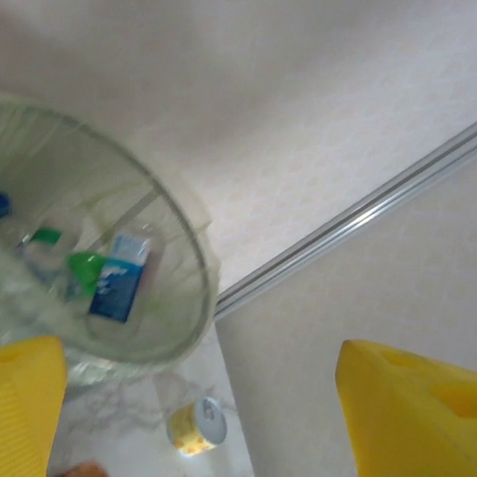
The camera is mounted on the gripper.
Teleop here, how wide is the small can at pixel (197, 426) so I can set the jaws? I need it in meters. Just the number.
0.094

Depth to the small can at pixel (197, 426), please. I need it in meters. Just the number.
0.589

